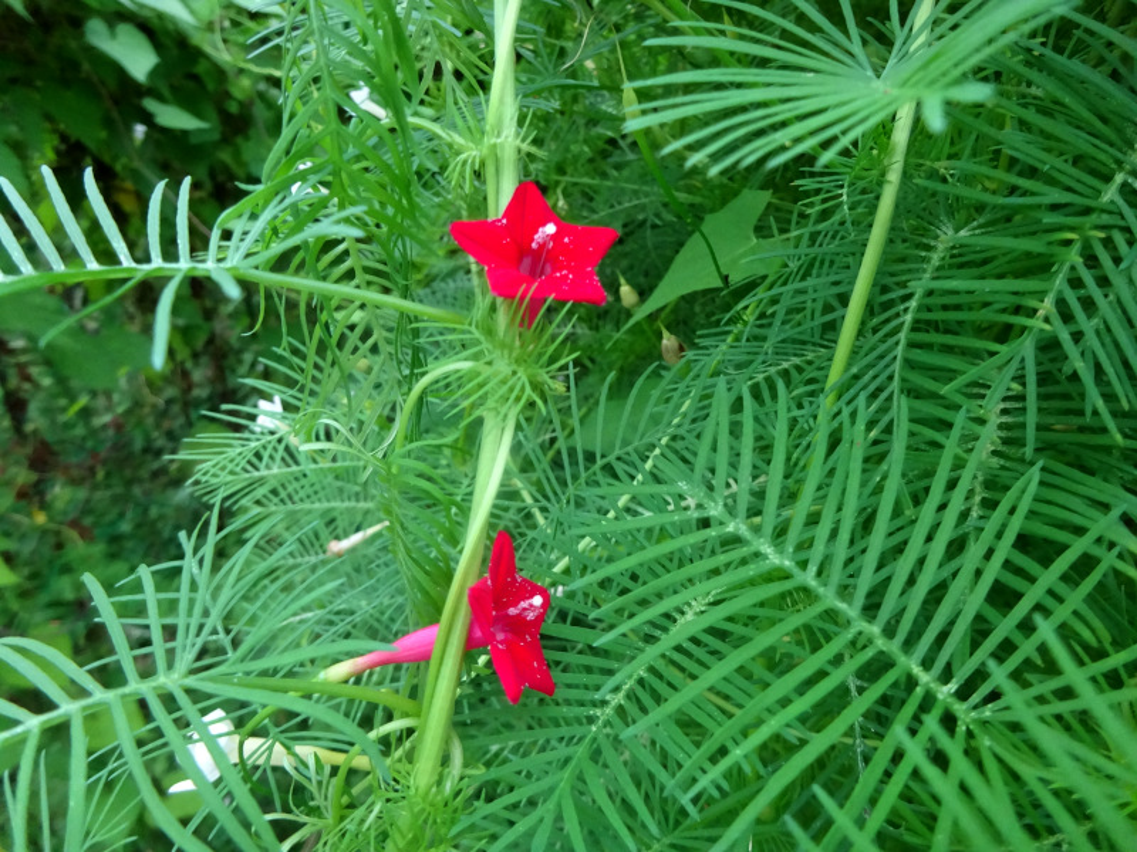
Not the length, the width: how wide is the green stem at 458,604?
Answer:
3 mm
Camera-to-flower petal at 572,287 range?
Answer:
111 mm
